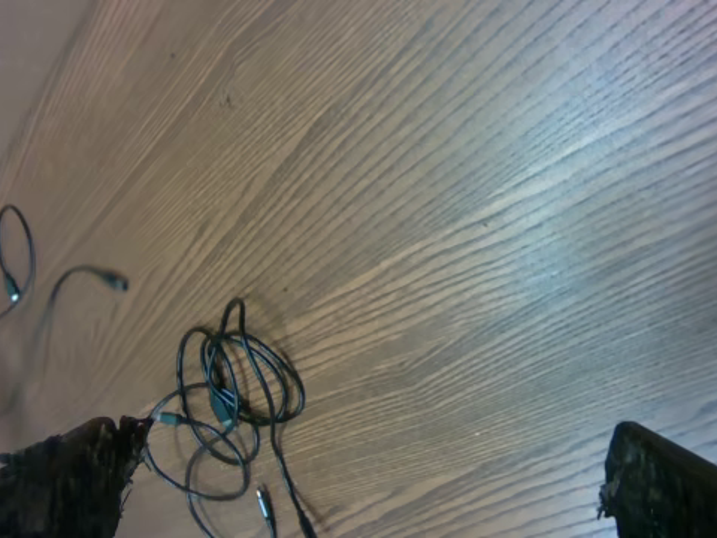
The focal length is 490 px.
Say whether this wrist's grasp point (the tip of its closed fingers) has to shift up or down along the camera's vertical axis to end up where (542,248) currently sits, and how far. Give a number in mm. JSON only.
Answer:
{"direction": "up", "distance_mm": 47}

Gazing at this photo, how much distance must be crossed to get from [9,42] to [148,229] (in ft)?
0.757

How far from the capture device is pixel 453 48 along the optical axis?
1.005 feet

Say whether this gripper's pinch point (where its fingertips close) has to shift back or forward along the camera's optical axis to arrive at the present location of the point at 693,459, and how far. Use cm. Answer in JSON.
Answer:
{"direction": "back", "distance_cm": 2.1}

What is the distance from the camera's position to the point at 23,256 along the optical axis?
64.7 centimetres

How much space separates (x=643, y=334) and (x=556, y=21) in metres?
0.188

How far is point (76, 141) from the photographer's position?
0.538 m

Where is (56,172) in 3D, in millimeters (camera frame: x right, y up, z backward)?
(-352, 112, -571)

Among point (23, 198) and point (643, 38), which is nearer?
point (643, 38)

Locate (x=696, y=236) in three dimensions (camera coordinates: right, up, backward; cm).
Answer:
(18.4, 1.7, -25.5)

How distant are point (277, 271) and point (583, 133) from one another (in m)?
0.257

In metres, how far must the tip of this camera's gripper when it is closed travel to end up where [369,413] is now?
0.308

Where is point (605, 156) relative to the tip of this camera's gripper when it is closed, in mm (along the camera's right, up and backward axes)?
(139, 99, -176)

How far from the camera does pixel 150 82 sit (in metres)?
0.461

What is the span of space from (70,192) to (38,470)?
578 mm

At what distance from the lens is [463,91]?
307mm

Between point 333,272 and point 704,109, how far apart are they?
25.9cm

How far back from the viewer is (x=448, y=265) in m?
0.333

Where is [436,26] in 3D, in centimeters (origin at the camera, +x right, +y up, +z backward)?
(5.1, 15.7, -31.0)

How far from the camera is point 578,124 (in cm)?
27.6

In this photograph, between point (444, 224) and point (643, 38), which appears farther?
point (444, 224)

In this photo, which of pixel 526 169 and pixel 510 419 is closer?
pixel 526 169

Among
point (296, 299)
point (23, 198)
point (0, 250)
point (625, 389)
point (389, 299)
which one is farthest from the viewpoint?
point (0, 250)

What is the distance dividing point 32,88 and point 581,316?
61.9 cm

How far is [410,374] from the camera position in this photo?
365mm

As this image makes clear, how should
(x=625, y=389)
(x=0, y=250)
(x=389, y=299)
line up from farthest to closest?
1. (x=0, y=250)
2. (x=389, y=299)
3. (x=625, y=389)

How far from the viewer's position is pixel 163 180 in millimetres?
474
